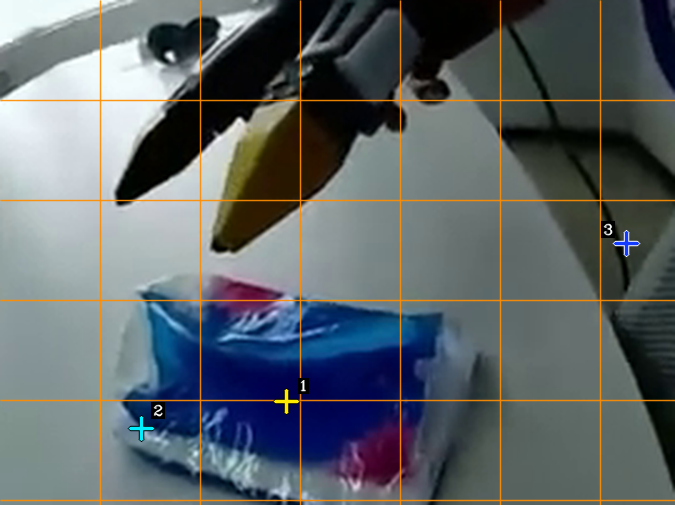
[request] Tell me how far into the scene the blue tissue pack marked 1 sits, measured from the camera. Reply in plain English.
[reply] About 19.8 cm from the camera.
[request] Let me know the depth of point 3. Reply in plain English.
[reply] Around 152.5 cm.
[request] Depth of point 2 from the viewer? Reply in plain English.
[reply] About 19.9 cm from the camera.
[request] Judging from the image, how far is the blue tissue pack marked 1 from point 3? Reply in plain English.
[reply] Straight line: 163.5 cm.
